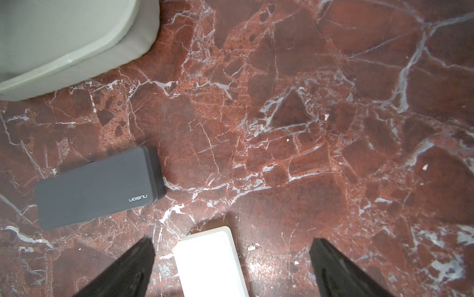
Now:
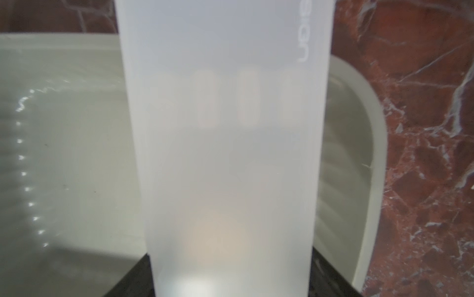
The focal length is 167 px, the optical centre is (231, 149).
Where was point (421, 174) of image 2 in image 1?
[370, 145]
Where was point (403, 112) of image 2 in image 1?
[353, 83]
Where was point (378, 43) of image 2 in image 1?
[333, 26]
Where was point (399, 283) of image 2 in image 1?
hidden
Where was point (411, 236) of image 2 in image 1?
[360, 210]
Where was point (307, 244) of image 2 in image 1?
moved
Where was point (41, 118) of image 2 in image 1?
hidden
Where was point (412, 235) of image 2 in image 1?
[361, 209]
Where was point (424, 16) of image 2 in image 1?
[371, 9]
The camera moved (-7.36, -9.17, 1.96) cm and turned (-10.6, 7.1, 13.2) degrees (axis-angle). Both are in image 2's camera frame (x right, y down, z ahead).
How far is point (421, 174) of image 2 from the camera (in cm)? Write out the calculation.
In image 1: (370, 145)
Lens distortion: small
With the camera's turn undone = (370, 145) rotated by (10.6, -7.1, -13.2) degrees = (335, 87)
Parallax in y = 87 - 174 = -87 px
Pixels from centre = 87 - 149 = -62 px
Depth = (focal length · move down - pixels from centre · move ahead) / parallax = (167 · (-9.17) - (-62) · 1.96) / (-87) = (-1531.39 - (-121.52)) / (-87) = -1409.87 / (-87) = 16.2 cm
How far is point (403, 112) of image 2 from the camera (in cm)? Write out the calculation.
In image 1: (353, 83)
Lens distortion: small
With the camera's turn undone = (353, 83) rotated by (10.6, -7.1, -13.2) degrees = (313, 25)
Parallax in x = 313 - 403 = -90 px
Pixels from centre = 313 - 231 = 82 px
Depth = (focal length · move right - pixels from centre · move ahead) / parallax = (167 · (-7.36) - 82 · 1.96) / (-90) = (-1229.12 - 160.72) / (-90) = -1389.84 / (-90) = 15.4 cm
